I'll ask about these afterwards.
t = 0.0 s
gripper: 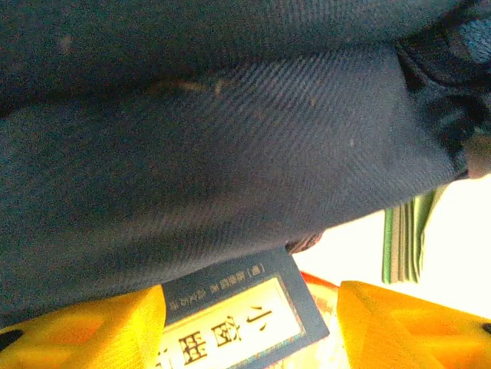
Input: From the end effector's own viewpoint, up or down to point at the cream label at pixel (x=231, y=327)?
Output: down
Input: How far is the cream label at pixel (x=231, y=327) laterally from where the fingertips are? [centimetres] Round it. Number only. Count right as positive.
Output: -1
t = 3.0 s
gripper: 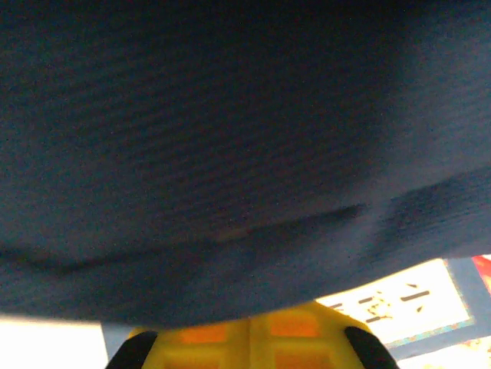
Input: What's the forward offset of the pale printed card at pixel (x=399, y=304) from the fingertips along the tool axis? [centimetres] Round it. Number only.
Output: 3
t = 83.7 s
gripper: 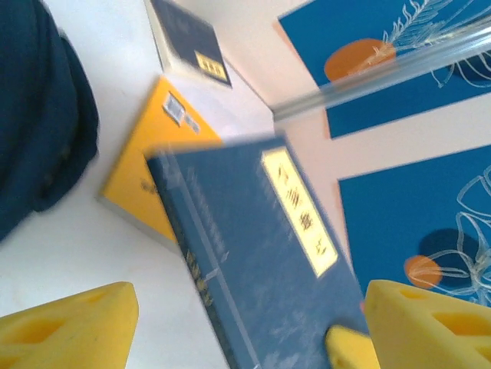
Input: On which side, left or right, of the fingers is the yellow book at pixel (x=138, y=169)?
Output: left
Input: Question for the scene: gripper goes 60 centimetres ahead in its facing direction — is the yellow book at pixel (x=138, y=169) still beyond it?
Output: no
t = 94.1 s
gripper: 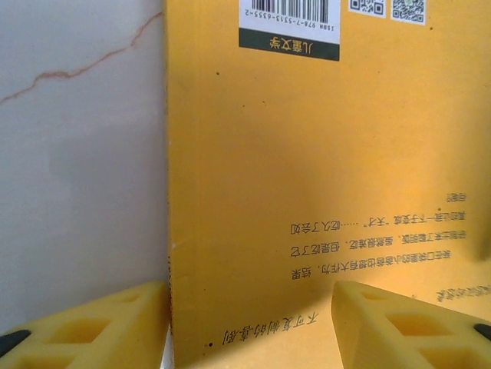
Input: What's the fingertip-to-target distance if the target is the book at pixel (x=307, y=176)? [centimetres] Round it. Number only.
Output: 4
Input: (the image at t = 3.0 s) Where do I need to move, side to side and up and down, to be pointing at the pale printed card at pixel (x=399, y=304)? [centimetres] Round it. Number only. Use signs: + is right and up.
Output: [7, -4]
